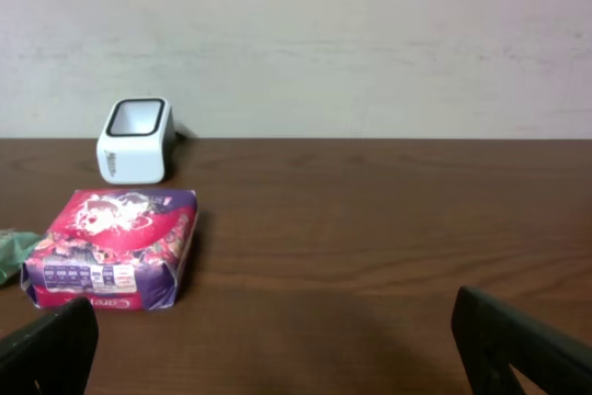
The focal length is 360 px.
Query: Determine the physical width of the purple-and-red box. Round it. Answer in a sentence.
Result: The purple-and-red box is roughly 12cm across.
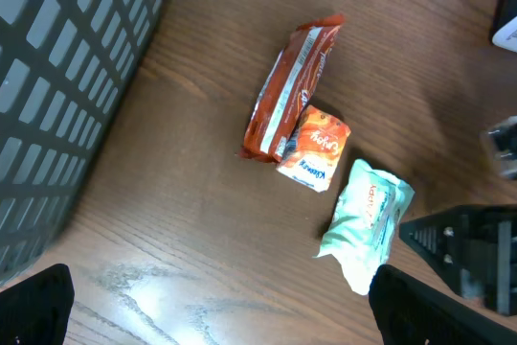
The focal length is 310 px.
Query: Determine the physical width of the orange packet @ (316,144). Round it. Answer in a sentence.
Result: The orange packet @ (316,144) is roughly 5cm across.
